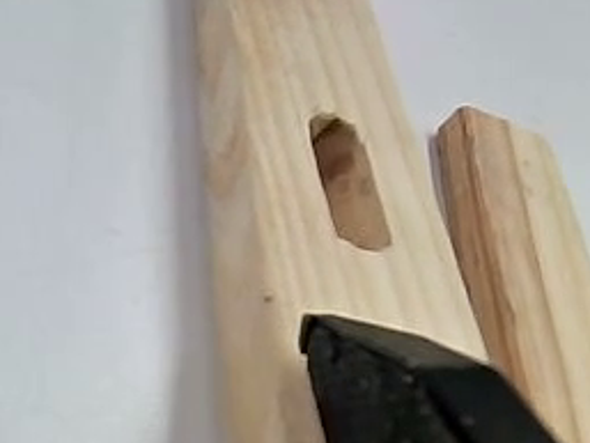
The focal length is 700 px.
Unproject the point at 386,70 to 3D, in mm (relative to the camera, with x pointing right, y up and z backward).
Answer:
(19, 33, -164)

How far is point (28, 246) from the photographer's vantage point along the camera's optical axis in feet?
0.372

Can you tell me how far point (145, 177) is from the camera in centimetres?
13.6

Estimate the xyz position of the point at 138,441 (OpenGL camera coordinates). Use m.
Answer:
(-0.024, -0.034, -0.104)

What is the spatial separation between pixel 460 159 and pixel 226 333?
8.0 cm

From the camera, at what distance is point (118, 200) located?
0.422 feet

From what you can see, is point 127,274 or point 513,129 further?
point 513,129

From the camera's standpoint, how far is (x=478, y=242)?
160 millimetres

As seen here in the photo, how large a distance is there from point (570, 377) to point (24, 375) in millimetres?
99

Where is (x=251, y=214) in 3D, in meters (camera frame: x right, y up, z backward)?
(-0.008, 0.001, -0.123)

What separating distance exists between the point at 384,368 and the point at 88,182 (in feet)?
0.237

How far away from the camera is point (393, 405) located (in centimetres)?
7.7

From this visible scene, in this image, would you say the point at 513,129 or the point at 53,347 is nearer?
the point at 53,347

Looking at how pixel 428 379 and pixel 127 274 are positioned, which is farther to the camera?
pixel 127 274

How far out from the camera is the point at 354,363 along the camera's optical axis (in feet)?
0.281

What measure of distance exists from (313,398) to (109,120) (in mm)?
73

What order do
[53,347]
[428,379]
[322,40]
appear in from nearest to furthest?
[428,379]
[53,347]
[322,40]

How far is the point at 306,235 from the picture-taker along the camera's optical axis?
12.2cm

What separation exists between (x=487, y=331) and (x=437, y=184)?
4.3cm

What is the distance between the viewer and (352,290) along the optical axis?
0.120 metres

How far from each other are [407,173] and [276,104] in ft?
0.095

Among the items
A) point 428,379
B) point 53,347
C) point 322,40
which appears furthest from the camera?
point 322,40

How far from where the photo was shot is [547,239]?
0.541 feet
